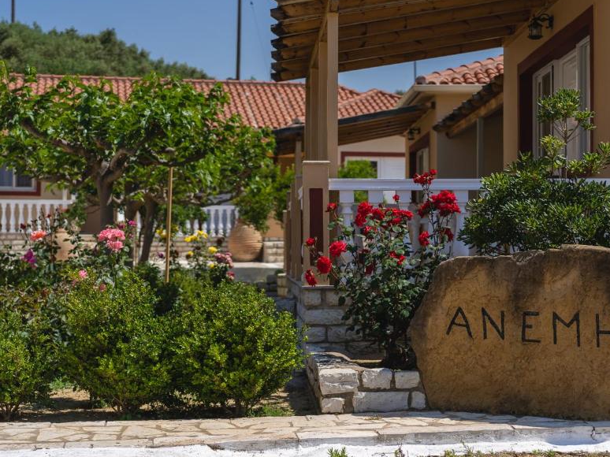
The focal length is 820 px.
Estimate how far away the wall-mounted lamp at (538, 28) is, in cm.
965.6
